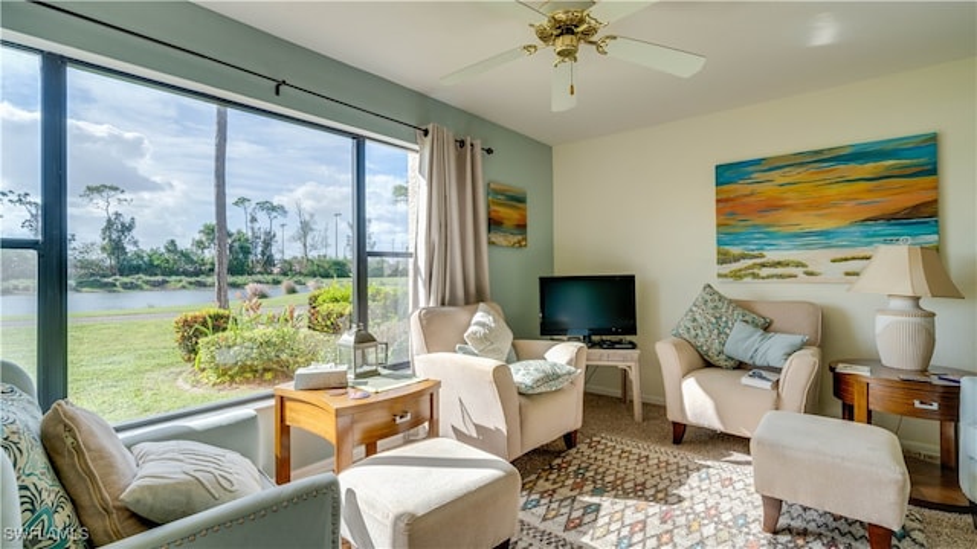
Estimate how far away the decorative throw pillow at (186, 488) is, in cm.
114.5
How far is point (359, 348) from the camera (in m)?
2.352
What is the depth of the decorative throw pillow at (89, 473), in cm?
101.3
